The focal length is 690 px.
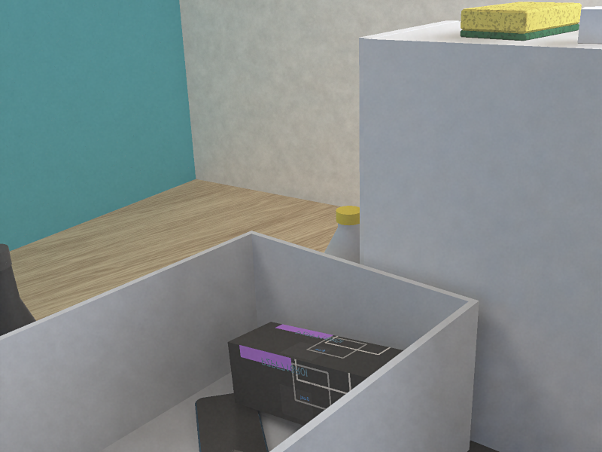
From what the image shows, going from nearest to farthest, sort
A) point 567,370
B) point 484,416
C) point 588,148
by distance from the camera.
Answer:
point 588,148 → point 567,370 → point 484,416

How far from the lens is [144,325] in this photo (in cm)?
72.4

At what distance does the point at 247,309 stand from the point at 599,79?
481 mm

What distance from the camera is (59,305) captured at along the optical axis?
257.9cm

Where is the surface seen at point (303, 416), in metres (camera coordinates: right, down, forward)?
(0.003, 0.193, 0.700)

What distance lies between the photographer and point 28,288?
8.949 ft

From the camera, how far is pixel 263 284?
83.2cm

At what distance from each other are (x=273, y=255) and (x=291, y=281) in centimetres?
3.8

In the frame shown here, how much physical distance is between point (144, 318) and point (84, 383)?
87mm

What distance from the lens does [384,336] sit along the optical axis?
725mm

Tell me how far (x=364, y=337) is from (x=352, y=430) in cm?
23.3

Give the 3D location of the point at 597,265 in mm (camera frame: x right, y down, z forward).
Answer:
(249, 33, 577)

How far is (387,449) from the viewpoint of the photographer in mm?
566

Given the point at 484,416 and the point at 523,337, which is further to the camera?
the point at 484,416

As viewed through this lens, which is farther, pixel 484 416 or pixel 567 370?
pixel 484 416

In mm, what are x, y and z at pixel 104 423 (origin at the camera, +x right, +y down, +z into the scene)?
(-203, 205, 712)

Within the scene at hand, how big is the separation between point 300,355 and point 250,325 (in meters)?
0.169

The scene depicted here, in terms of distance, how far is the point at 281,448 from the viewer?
1.498ft

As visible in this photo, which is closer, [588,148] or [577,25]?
[588,148]

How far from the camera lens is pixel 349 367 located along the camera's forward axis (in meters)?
0.659

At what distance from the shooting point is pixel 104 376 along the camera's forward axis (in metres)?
0.698

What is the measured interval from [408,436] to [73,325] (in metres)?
0.329

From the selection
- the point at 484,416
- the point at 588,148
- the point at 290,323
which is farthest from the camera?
the point at 290,323
